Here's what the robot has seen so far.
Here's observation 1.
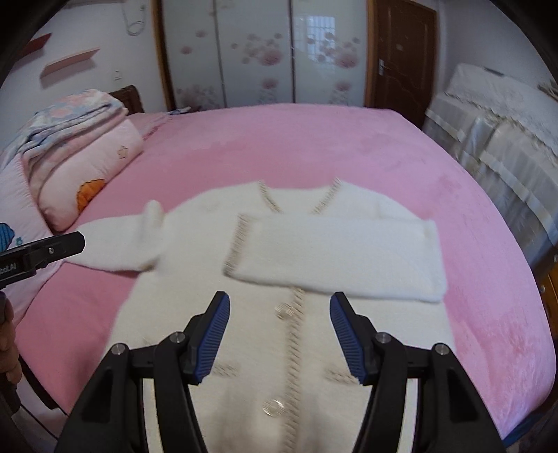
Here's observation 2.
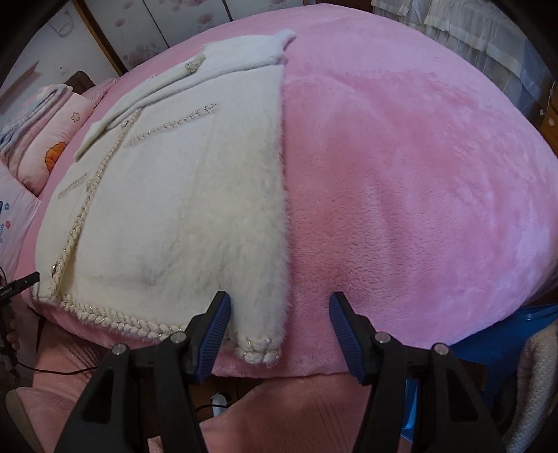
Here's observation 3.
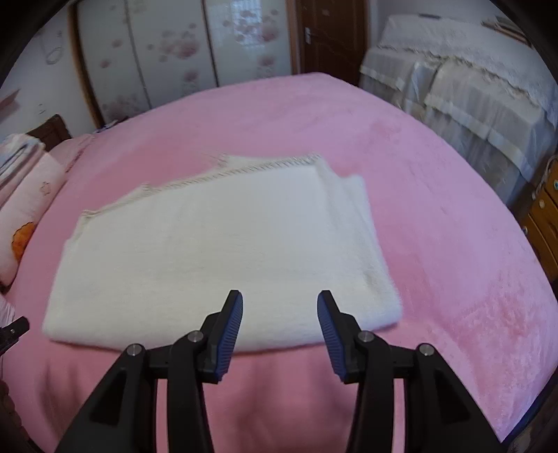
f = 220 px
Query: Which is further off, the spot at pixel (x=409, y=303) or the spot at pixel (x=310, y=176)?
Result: spot at pixel (x=310, y=176)
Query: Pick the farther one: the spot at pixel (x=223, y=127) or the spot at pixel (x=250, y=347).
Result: spot at pixel (x=223, y=127)
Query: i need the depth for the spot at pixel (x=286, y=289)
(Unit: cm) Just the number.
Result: 21.5
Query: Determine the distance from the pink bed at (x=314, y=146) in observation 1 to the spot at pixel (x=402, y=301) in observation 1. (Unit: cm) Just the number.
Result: 57.4
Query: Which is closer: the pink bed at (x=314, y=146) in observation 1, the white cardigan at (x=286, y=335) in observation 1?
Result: white cardigan
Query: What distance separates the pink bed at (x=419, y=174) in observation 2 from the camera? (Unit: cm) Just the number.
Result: 11.3
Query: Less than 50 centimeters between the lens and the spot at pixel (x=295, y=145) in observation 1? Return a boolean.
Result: false
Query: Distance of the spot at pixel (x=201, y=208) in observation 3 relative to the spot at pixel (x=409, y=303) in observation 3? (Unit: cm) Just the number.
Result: 30.4
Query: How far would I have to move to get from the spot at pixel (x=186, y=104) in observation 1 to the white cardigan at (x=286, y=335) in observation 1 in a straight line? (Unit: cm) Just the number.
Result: 242.9
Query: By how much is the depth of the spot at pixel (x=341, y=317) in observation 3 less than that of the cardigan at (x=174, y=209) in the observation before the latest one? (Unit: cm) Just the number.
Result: 5.0
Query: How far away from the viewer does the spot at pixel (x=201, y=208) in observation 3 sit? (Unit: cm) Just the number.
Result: 30.4
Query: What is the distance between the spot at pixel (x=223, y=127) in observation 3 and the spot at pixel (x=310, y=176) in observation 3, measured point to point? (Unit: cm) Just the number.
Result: 37.6
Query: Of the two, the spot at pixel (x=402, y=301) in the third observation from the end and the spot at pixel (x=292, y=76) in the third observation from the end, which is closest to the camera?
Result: spot at pixel (x=402, y=301) in the third observation from the end
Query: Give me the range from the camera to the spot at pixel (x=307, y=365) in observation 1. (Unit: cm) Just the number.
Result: 22.8
